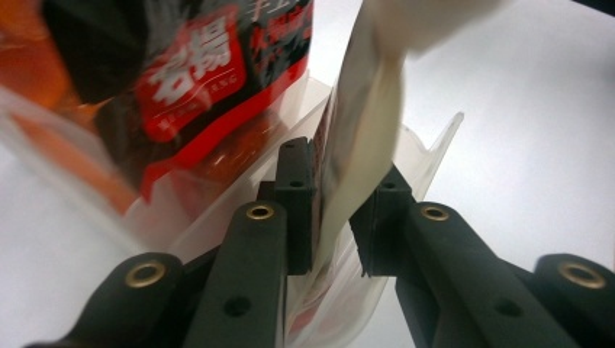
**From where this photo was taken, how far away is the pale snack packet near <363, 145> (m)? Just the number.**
0.078

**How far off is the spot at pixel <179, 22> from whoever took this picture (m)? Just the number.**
0.077

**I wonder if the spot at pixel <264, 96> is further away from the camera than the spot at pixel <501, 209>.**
no

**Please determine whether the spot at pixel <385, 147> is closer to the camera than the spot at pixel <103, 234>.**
yes

